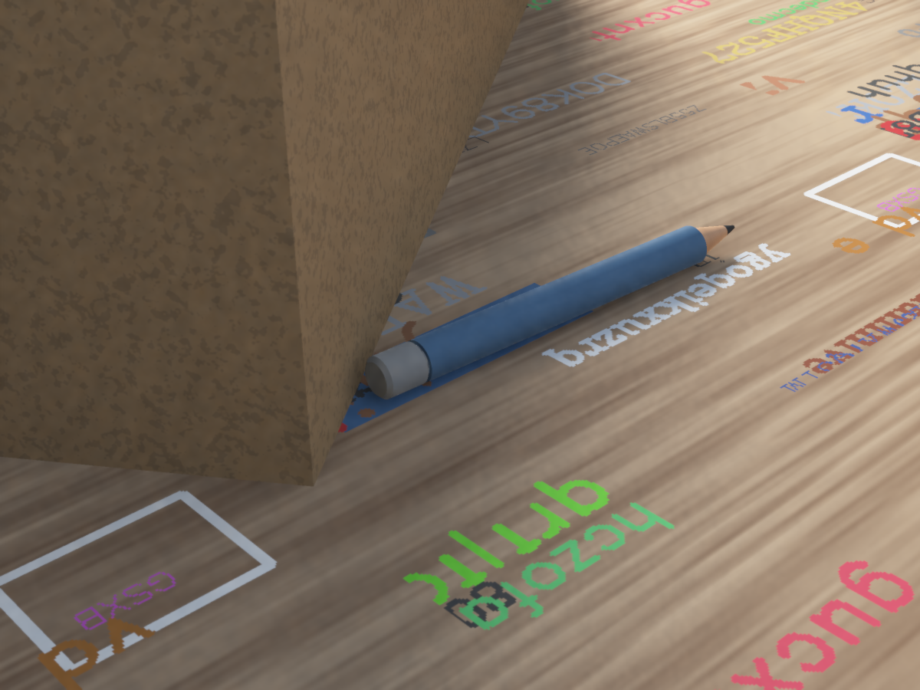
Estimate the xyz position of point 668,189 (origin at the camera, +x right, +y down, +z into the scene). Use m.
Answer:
(0.059, -0.044, 0.404)

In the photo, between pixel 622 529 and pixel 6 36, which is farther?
pixel 622 529

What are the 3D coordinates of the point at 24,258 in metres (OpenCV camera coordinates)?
(-0.082, -0.016, 0.268)

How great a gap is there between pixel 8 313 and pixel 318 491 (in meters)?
0.069

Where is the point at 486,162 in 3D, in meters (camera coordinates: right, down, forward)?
(0.008, -0.054, 0.423)

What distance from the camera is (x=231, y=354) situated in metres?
0.270

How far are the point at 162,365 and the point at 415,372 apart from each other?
0.058 m

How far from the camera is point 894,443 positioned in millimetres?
293

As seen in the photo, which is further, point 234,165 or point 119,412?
point 119,412

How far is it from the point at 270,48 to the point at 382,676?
0.106 m

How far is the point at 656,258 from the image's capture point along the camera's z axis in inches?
13.73

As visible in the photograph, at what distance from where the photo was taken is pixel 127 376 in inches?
10.92

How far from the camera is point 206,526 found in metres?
0.272

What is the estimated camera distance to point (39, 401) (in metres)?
0.284

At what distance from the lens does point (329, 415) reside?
29.1 cm

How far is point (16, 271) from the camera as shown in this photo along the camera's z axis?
0.884 feet

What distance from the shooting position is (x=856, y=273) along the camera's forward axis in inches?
14.12

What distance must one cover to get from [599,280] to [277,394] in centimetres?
9.8

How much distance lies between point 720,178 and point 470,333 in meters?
0.127

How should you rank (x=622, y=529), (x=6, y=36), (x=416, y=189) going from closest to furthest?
(x=6, y=36) < (x=622, y=529) < (x=416, y=189)

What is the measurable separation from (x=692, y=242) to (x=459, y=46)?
100mm

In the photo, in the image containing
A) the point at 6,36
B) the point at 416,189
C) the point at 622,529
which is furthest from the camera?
the point at 416,189

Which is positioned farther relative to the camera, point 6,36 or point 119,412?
point 119,412
